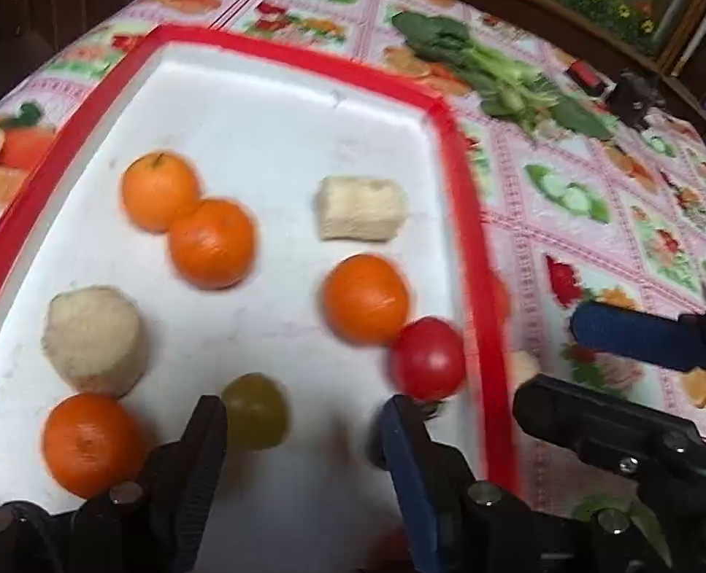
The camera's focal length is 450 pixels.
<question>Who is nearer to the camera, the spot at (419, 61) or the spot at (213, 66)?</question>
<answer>The spot at (213, 66).</answer>
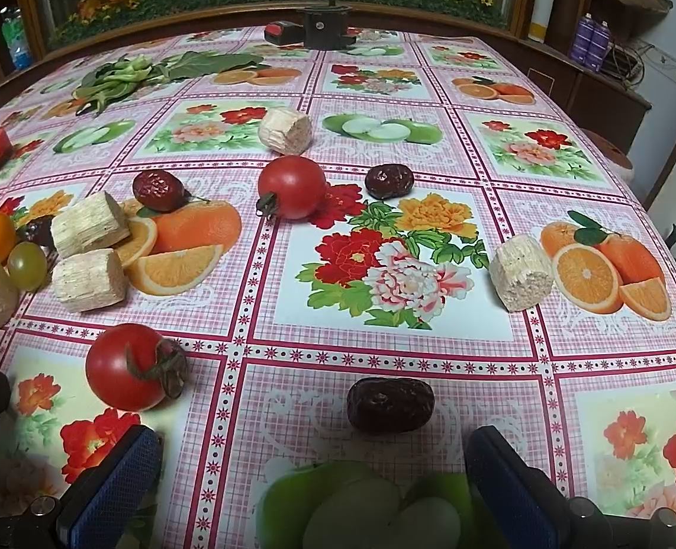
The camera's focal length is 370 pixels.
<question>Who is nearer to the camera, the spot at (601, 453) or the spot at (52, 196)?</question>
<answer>The spot at (601, 453).</answer>
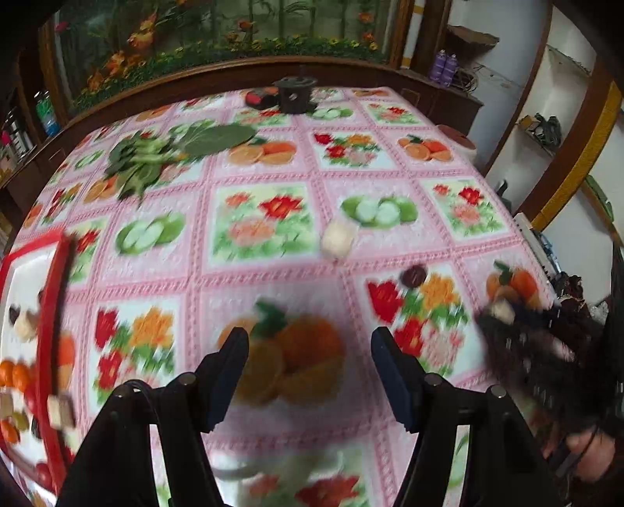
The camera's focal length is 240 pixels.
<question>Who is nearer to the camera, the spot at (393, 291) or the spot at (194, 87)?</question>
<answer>The spot at (393, 291).</answer>
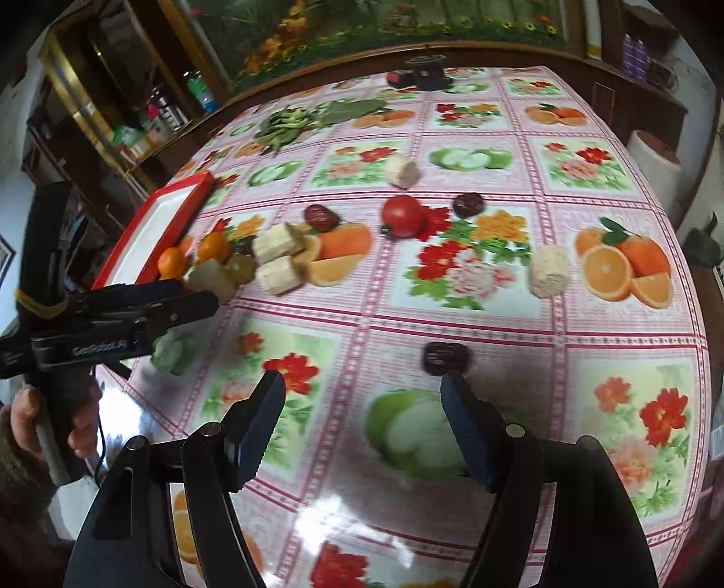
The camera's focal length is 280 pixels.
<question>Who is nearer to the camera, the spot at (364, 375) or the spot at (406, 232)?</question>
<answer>The spot at (364, 375).</answer>
